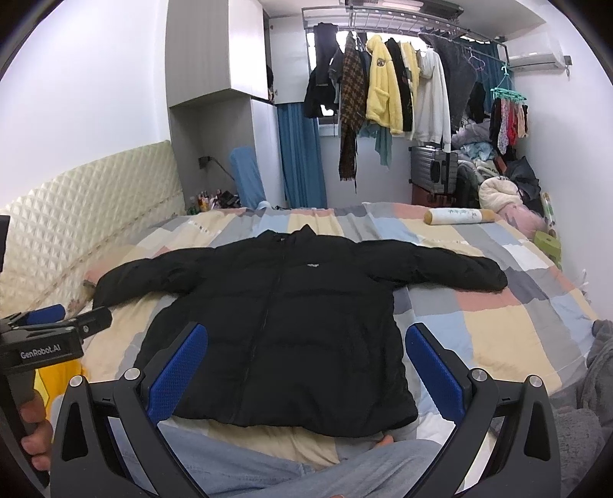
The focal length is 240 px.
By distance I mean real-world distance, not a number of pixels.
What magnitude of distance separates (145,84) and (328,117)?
1.700 m

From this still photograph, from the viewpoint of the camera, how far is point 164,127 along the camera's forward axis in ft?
3.722

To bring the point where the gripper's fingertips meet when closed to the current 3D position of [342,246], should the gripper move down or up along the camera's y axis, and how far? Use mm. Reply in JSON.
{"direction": "up", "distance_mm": 66}

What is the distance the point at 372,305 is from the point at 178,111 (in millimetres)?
1575

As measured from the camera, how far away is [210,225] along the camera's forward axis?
1036 mm

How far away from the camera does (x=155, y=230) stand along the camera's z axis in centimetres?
90.2

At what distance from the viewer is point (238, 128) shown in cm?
144.4

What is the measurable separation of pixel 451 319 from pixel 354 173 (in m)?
1.336

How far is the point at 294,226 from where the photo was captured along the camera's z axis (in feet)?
3.237

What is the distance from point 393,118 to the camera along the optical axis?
46.18 inches

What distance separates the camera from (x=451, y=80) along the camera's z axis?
1014 mm

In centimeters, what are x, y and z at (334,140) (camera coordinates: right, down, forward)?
(30.8, -115.9, 217.0)

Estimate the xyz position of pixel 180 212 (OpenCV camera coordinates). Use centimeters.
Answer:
(-76.1, -26.6, 129.5)

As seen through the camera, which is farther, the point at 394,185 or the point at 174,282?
the point at 394,185

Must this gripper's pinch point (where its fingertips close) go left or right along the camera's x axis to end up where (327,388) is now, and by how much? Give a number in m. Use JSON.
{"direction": "right", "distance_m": 0.034}

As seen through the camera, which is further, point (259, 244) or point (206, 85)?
point (206, 85)

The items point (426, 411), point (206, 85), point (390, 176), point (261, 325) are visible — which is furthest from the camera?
point (390, 176)

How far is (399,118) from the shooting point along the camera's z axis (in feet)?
3.750

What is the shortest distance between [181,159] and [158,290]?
3.434ft

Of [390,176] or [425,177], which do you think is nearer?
[425,177]

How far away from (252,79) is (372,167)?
151.2 centimetres

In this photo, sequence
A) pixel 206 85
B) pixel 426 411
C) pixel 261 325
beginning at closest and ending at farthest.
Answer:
pixel 426 411
pixel 261 325
pixel 206 85

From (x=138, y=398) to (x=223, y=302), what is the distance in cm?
51.3

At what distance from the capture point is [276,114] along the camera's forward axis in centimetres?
194.0

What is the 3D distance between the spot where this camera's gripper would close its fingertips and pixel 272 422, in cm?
24.6

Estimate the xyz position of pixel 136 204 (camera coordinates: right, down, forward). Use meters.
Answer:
(-0.822, -0.249, 0.924)

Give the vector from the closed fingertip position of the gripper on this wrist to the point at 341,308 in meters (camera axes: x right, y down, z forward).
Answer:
(0.080, 0.080, 0.374)
